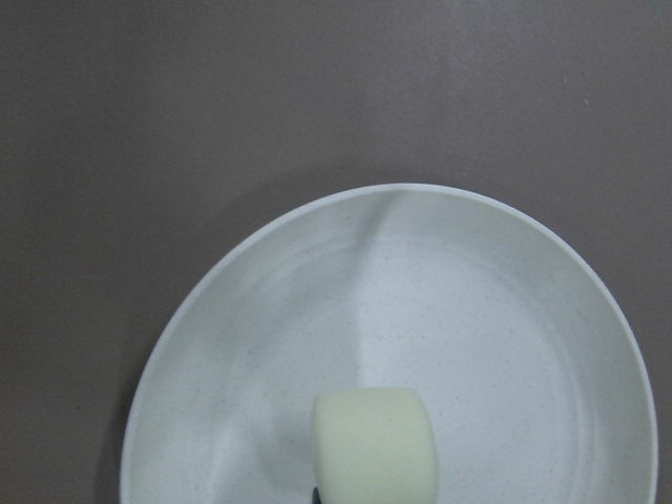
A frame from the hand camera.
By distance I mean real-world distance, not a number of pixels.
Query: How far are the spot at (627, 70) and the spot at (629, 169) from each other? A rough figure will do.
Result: 5 centimetres
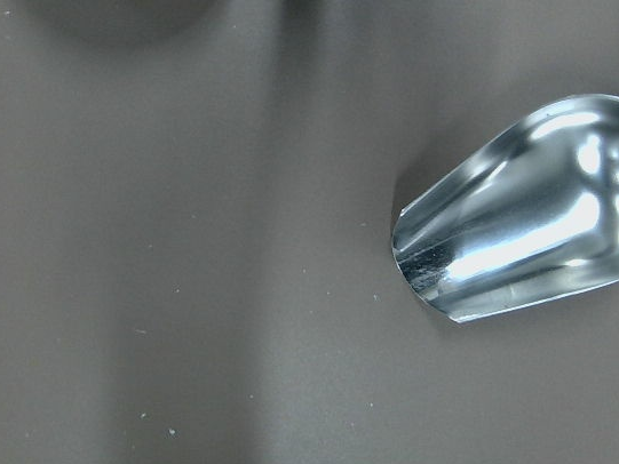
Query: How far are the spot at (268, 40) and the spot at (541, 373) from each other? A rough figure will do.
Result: 25 centimetres
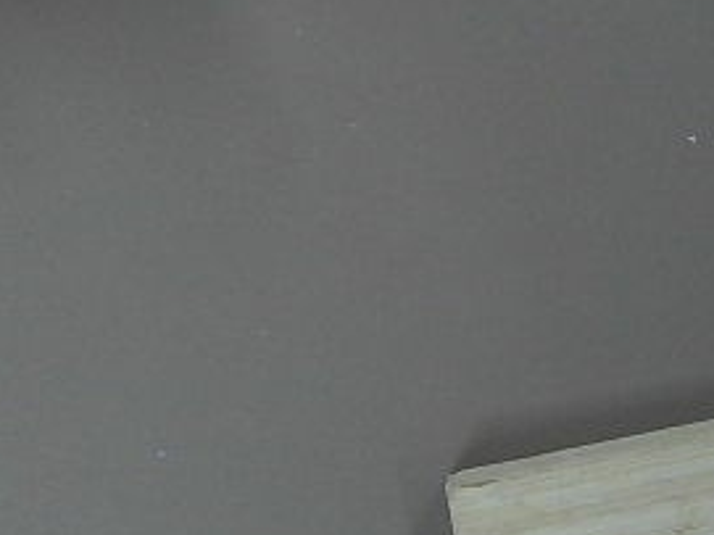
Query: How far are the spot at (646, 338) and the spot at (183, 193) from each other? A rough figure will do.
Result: 15 centimetres
